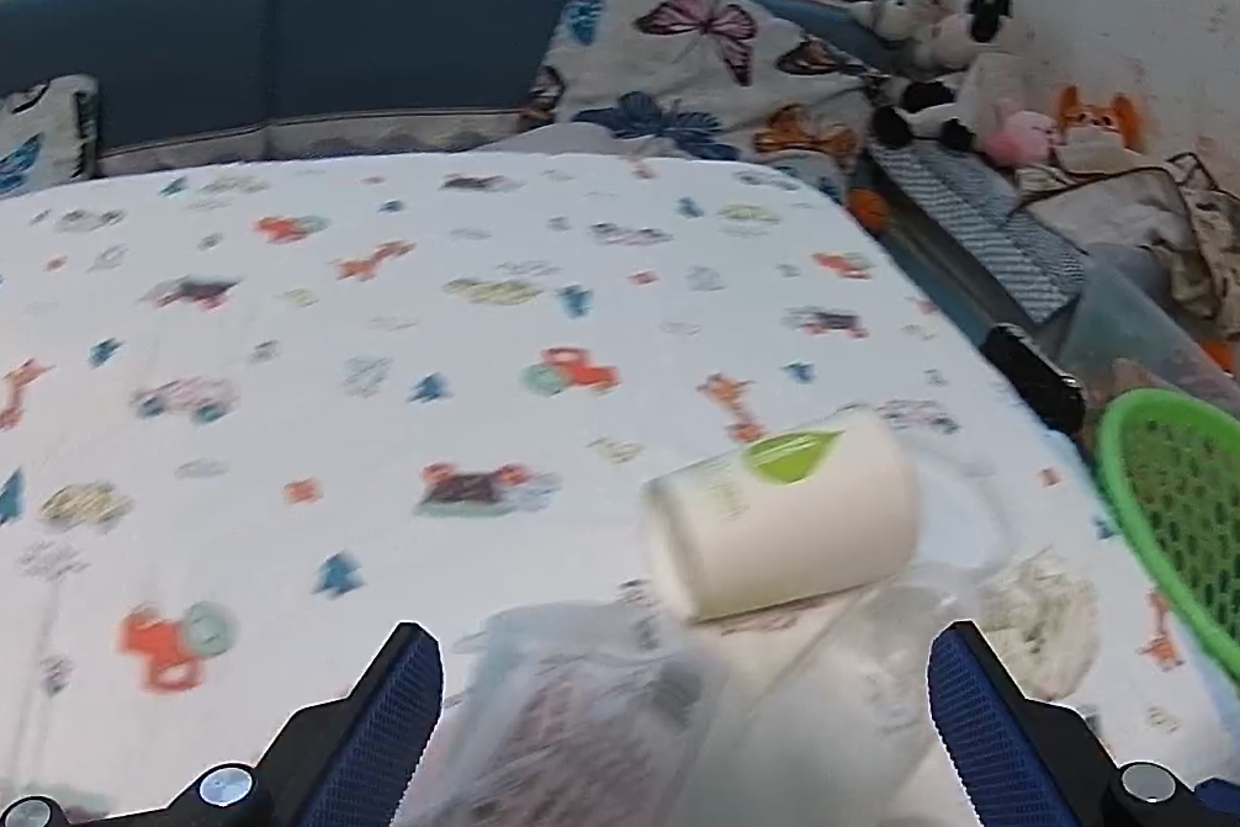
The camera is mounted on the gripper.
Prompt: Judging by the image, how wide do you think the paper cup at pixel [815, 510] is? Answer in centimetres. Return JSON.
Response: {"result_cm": 5.7}

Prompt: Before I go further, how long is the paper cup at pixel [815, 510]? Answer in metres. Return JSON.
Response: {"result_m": 0.106}

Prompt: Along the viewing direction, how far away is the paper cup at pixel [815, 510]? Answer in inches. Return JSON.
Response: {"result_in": 9.9}

